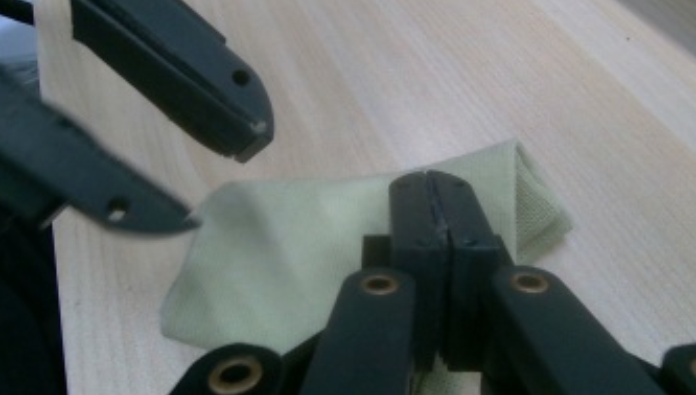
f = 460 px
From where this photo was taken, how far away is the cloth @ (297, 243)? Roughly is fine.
Approximately 12 cm
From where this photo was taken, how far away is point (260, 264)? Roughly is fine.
Approximately 12 cm
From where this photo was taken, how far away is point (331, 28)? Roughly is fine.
Approximately 18 cm
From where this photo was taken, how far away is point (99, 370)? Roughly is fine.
Approximately 13 cm
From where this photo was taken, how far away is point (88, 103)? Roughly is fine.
Approximately 18 cm
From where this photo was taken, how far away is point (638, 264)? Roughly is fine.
Approximately 12 cm
